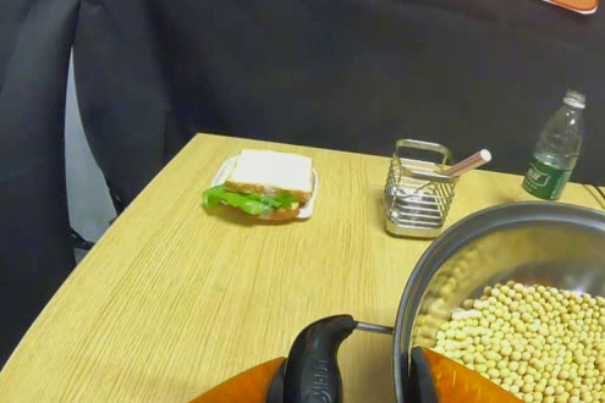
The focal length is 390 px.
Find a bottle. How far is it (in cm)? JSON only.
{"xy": [554, 158], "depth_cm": 47.6}
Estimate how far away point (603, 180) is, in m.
0.778
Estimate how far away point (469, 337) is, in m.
0.210
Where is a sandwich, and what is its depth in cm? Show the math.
Pixel: (267, 188)
Edges: (225, 179), (312, 192)
Size in the image = √((312 − 225)² + (192 − 179)²) = 88 px
Physical size ≈ 10.2 cm
Distance from the camera = focal length × physical size / size in the image = 390 × 10.2 / 88 = 45.2 cm
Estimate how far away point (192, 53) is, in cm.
67.3
